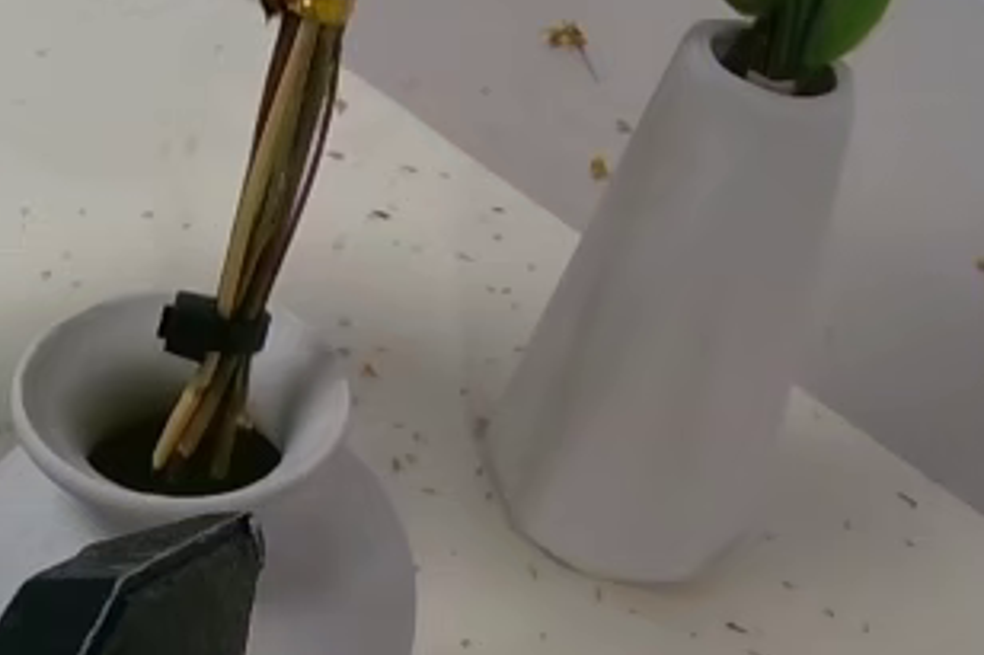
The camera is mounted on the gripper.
### Would you mind estimating how wide the tall vase seen at (630, 445) is?
Around 6.1 cm

### camera to the tall vase seen at (630, 445) distance pls
Around 31.4 cm

